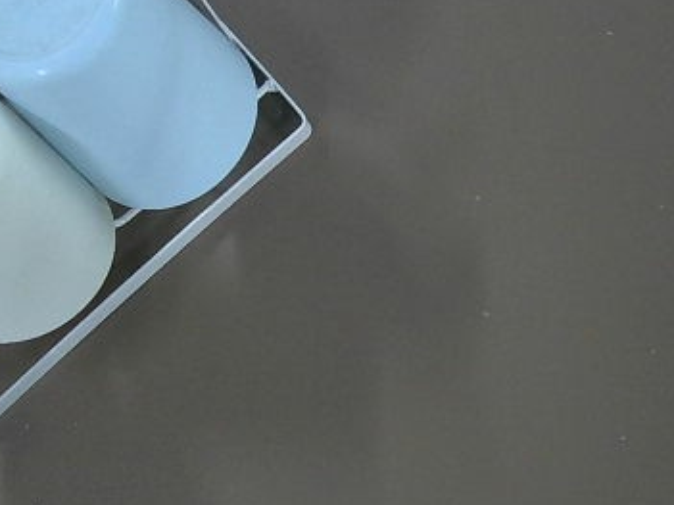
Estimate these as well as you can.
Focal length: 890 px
Give me the range from the camera to point (673, 231). Answer: 38.5 centimetres
Is point (394, 14) further back in the scene than point (248, 106)? Return a boolean. Answer: true
I want the depth gap: how far behind point (185, 37) is point (91, 396)? Answer: 11.7 centimetres
What is the depth value of point (388, 70)? Answer: 41.8 centimetres
Estimate depth: point (467, 210). Answer: 40.1 centimetres
If you measured straight from point (248, 106) to point (185, 37) with a ruler, what would you get? Answer: 4.2 centimetres
